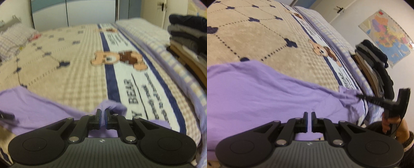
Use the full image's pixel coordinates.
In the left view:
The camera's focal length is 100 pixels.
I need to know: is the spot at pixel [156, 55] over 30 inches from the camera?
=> no
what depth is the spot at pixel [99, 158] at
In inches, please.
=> 1.5 inches
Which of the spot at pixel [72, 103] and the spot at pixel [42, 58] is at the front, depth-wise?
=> the spot at pixel [72, 103]
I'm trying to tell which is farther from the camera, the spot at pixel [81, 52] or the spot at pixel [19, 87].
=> the spot at pixel [81, 52]
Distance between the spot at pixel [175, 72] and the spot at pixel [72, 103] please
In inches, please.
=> 14.9 inches
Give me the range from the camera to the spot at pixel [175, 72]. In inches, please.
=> 11.3 inches
